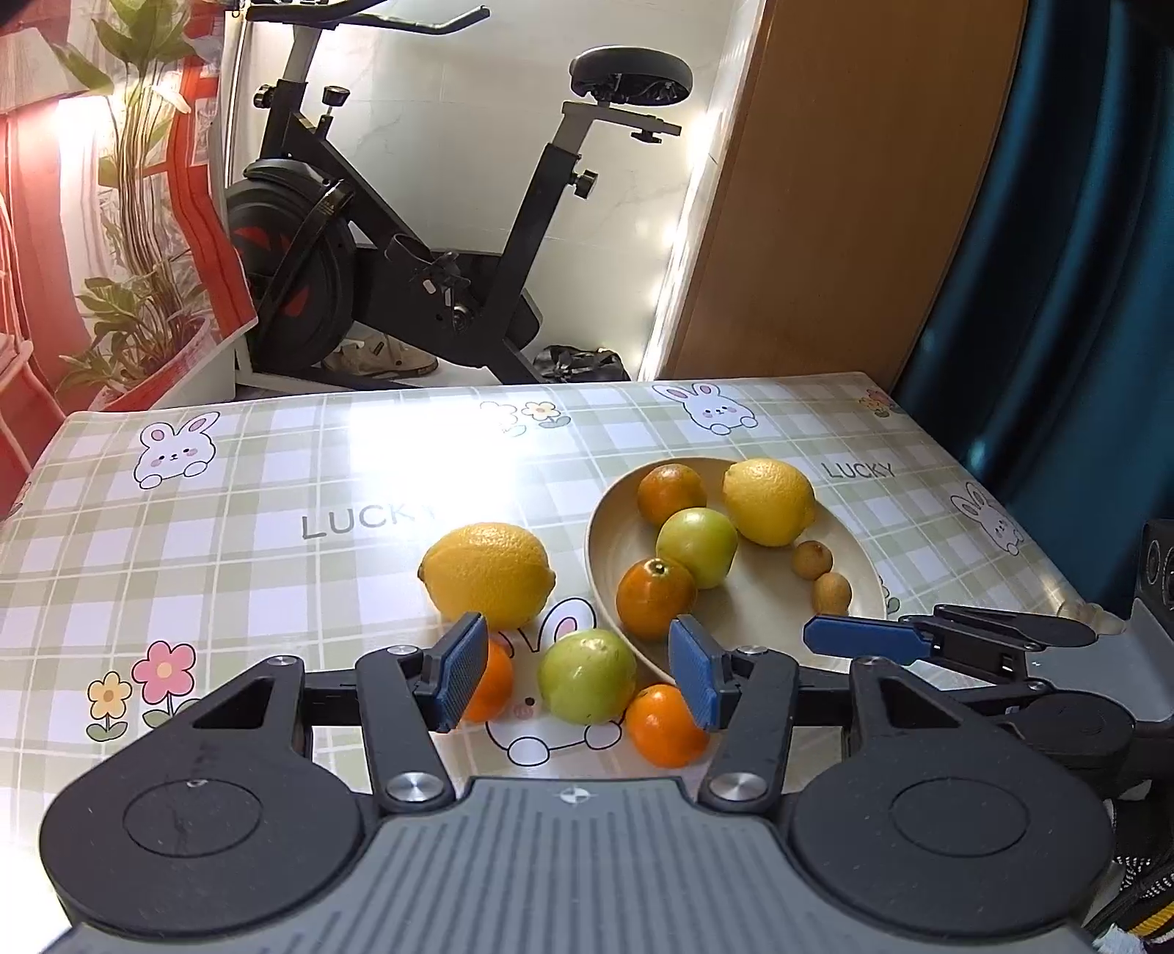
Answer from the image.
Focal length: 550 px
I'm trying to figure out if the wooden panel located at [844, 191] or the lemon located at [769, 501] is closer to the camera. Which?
Should be the lemon.

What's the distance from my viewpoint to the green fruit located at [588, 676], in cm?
Around 21.9 cm.

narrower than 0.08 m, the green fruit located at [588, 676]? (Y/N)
Y

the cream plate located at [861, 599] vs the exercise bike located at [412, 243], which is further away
The exercise bike is the farther one.

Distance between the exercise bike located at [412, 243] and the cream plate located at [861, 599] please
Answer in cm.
Somewhere around 77.5 cm.

